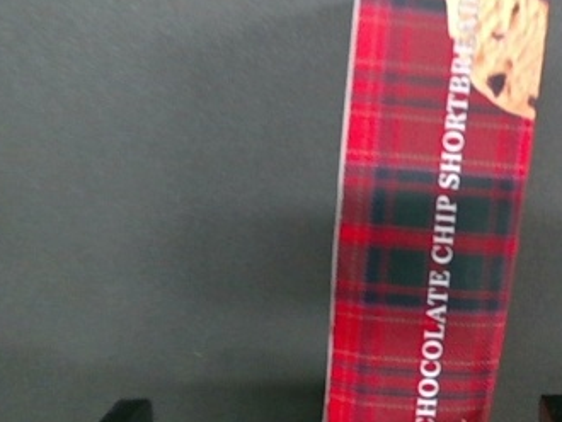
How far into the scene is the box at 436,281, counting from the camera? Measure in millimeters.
140 mm
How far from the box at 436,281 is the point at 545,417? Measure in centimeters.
3.6 cm
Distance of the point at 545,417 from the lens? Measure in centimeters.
13.0 cm
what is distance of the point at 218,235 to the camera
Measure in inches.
8.8 in
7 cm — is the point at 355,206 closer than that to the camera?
no
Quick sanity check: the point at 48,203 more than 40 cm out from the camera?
no
